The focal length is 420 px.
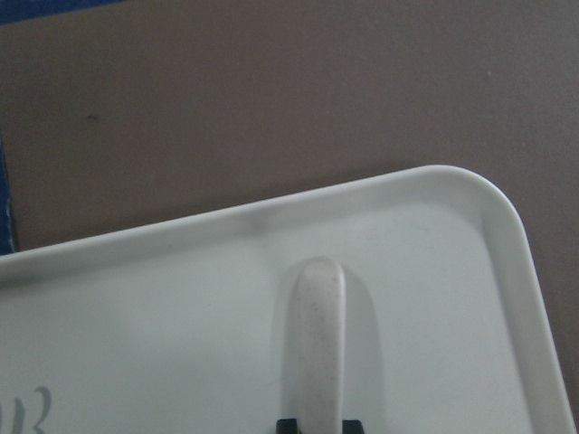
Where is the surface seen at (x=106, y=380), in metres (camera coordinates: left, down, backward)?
(0.067, 0.059, -0.154)

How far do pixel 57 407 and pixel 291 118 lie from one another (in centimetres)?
14.0

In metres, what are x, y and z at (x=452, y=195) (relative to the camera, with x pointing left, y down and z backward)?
(-0.064, -0.009, -0.165)

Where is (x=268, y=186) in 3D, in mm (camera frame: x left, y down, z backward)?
(9, -13, -167)

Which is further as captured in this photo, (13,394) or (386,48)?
(386,48)

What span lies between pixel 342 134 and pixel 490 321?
9.5 cm

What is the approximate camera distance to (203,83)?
0.169m

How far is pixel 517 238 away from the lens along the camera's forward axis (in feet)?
0.532

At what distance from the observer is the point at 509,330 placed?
166 millimetres

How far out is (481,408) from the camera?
16.3cm

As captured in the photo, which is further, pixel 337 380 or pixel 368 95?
pixel 368 95

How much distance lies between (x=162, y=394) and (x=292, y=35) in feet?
0.492

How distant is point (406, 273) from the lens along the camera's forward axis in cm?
16.6

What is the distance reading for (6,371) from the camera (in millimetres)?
152

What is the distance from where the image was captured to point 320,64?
174 mm

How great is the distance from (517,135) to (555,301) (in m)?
0.070

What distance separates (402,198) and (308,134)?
4.6 cm

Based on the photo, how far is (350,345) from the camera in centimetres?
16.2

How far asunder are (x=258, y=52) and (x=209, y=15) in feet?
0.083

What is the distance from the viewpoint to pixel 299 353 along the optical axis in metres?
0.159
